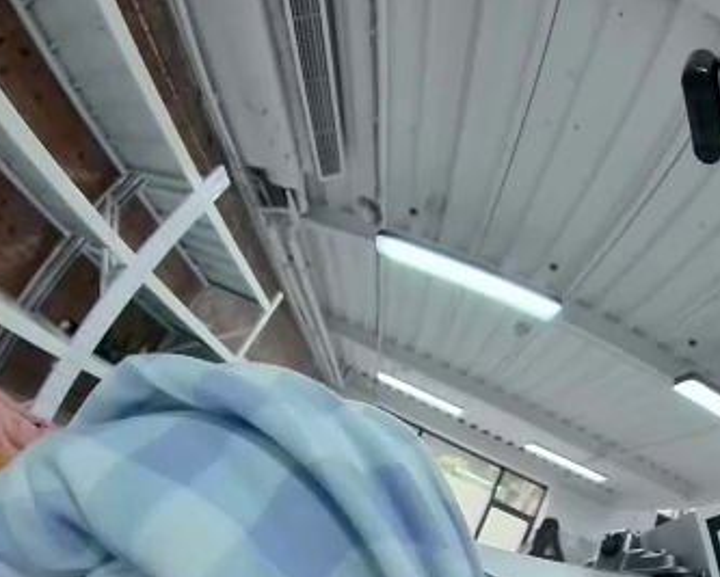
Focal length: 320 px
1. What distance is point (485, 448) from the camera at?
16.7 feet.
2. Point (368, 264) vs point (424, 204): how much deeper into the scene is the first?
Roughly 2.9 feet.
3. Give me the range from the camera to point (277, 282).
Maybe 11.2 feet.
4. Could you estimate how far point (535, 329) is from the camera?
Roughly 8.5 feet.
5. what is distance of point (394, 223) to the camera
Somewhere near 8.3 feet.
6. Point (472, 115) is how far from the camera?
The depth is 5.4 feet.
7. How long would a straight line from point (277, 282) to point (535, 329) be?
Around 8.2 feet.
